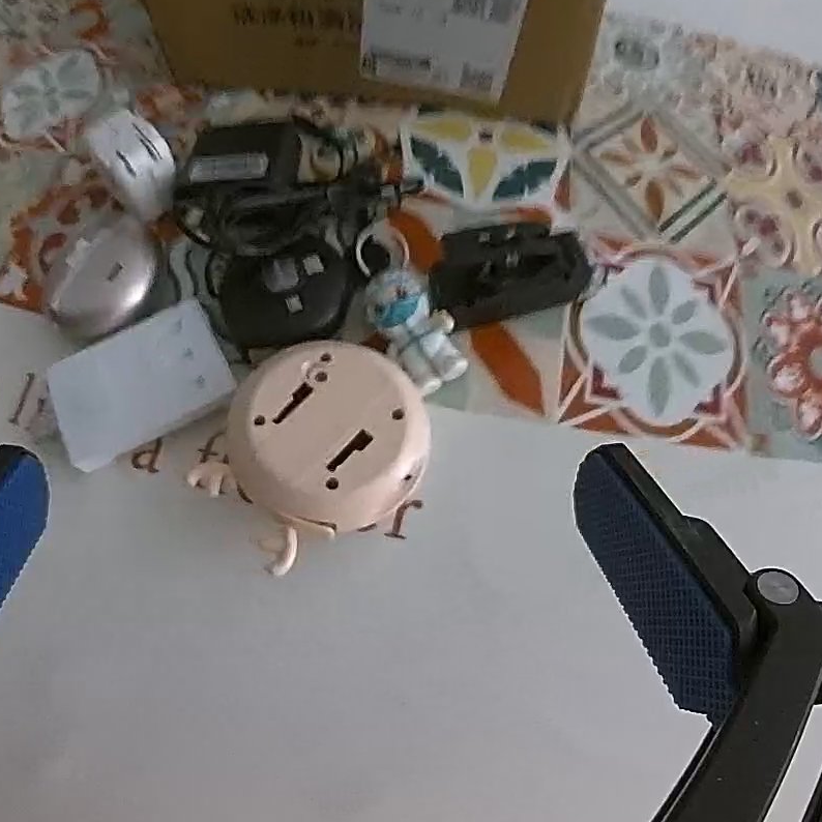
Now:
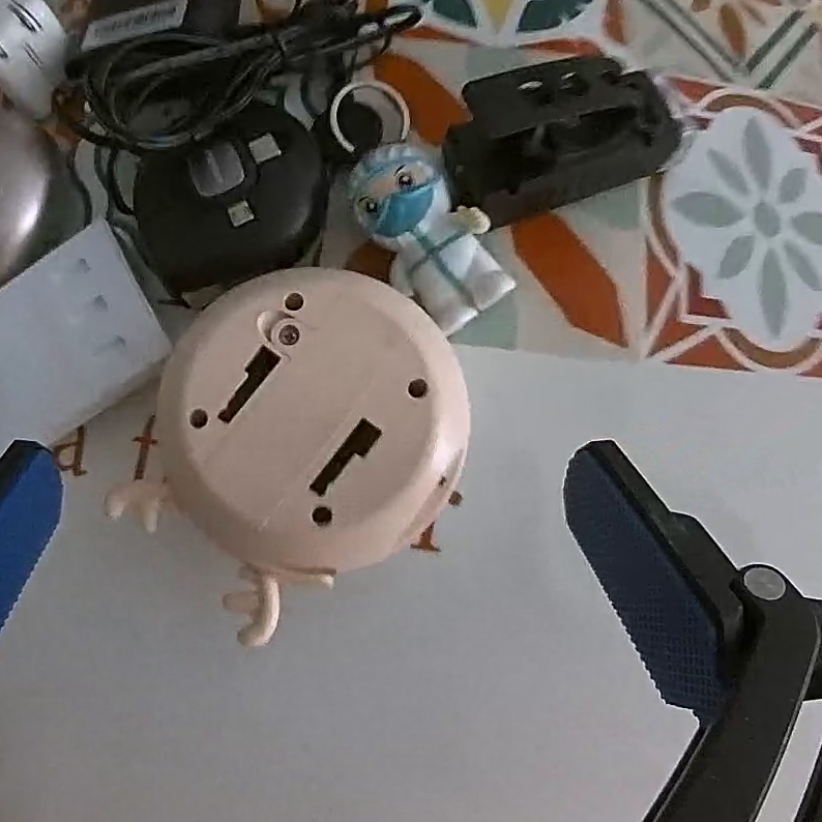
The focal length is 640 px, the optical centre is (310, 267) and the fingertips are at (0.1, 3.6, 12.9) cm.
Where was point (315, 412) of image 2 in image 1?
[333, 422]
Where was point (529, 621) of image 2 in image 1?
[465, 595]
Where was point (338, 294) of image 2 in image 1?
[353, 356]
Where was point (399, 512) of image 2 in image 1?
[381, 488]
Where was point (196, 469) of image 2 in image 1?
[253, 450]
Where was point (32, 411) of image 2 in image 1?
[131, 422]
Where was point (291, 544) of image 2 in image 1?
[309, 502]
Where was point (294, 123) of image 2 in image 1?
[331, 250]
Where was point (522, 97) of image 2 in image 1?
[478, 245]
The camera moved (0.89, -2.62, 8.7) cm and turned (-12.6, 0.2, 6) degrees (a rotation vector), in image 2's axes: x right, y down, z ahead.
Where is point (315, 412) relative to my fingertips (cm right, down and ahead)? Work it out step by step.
Match in image 1: (333, 422)
Lens distortion: small
Corrected for the turn = (333, 422) rotated by (12.6, -0.2, -6) degrees = (339, 276)
Parallax in y = 276 − 412 = -136 px
Pixels from centre = 276 − 267 = 9 px
Depth = (focal length × move down − pixels from centre × move ahead) / parallax = (640 × (-2.62) − 9 × 8.7) / (-136) = (-1676.8 − 78.3) / (-136) = -1755.1 / (-136) = 12.9 cm
Right of the camera = (x − centre x) × depth / focal length = (315 − 310) × 12.9 / 640 = 0.1 cm
Down from the camera = (y − centre y) × depth / focal length = (412 − 267) × 12.9 / 640 = 2.9 cm
Offset = (right, down, depth) − fingertips = (0.1, 2.9, 12.9) − (0.1, 3.6, 12.9) = (0.0, -0.7, 0.0) cm
Between the fingers? yes
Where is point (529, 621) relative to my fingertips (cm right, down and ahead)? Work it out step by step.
Match in image 1: (465, 595)
Lens distortion: large, but it mostly cancels out here
Corrected for the turn = (465, 595) rotated by (12.6, -0.2, -6) degrees = (474, 417)
Parallax in y = 417 − 621 = -204 px
Pixels from centre = 417 − 267 = 150 px
Depth = (focal length × move down − pixels from centre × move ahead) / parallax = (640 × (-2.62) − 150 × 8.7) / (-204) = (-1676.8 − 1305) / (-204) = -2981.8 / (-204) = 14.6 cm
Right of the camera ≈ 5.9 cm
Down from the camera ≈ 9.5 cm
Offset = (right, down, depth) − fingertips = (5.9, 9.5, 14.6) − (0.1, 3.6, 12.9) = (5.8, 5.9, 1.7) cm
Between the fingers? no
